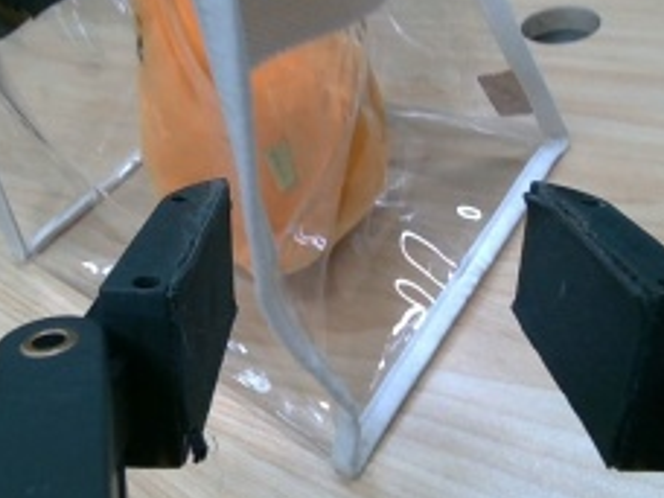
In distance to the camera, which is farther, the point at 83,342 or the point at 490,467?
the point at 490,467

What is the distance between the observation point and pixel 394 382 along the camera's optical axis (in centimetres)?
24.9

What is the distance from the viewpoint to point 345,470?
22.9 centimetres

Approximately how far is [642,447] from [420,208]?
0.242 metres

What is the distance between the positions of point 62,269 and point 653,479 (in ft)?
0.980

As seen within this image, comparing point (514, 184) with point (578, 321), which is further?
point (514, 184)

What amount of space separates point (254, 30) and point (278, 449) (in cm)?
16.0

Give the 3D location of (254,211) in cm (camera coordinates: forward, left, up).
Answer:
(16.2, 2.0, 1.0)

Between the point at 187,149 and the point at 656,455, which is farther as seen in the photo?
the point at 187,149

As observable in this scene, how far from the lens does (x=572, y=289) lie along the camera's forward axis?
0.295 feet

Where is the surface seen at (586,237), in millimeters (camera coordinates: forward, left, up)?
(86, -35, 2)

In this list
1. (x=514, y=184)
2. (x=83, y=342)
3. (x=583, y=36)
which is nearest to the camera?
(x=83, y=342)

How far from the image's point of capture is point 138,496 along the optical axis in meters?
0.246

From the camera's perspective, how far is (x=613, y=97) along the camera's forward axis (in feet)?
1.128

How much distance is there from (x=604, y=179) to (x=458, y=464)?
159 millimetres

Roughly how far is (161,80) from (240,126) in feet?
0.369

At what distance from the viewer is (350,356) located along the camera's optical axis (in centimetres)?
26.7

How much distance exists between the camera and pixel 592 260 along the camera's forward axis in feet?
0.275

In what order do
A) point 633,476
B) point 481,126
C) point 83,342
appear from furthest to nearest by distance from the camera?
point 481,126, point 633,476, point 83,342

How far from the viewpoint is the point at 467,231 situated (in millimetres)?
299

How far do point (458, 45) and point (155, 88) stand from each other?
15.7cm

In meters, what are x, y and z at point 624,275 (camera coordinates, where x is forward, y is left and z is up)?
(0.078, -0.036, -0.003)

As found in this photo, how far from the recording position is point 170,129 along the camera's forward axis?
249mm
